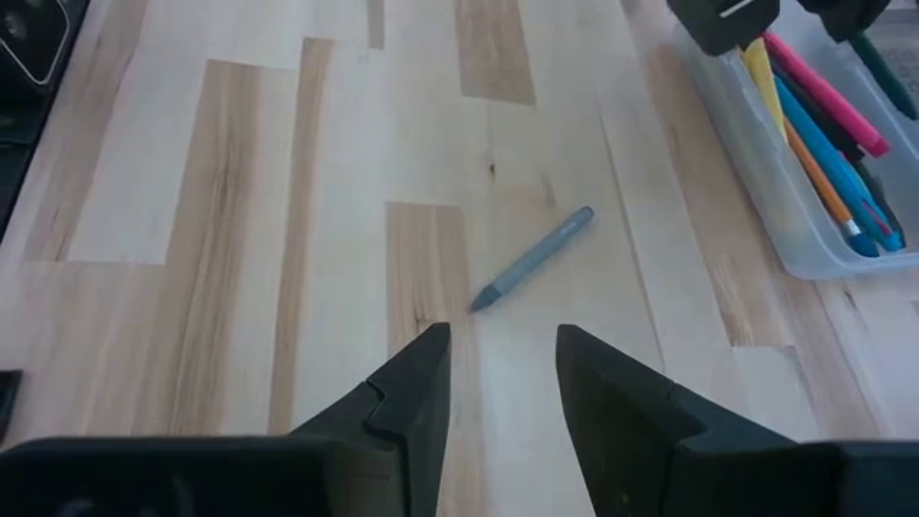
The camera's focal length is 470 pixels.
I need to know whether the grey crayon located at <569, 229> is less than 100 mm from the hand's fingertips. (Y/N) N.
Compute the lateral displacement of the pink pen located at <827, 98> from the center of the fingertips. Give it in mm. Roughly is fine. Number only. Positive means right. 237
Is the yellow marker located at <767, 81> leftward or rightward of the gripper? right
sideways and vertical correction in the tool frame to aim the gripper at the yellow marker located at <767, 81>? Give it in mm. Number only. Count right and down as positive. (185, -60)
